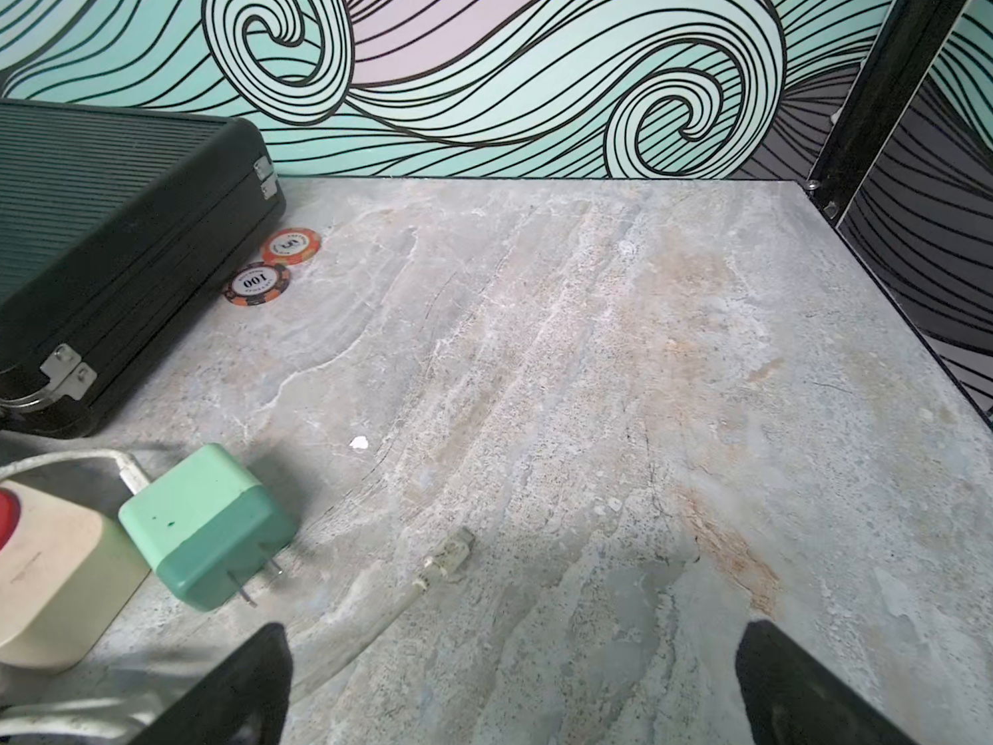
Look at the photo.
For the fingers to line up with the green charger block, the hand should shift 11.5 centimetres to the left.
Laterally, the beige power strip lies away from the gripper tips by 15.8 centimetres to the left.
The forward distance from the fingertips along the tool axis to the beige power strip is 3.9 centimetres.
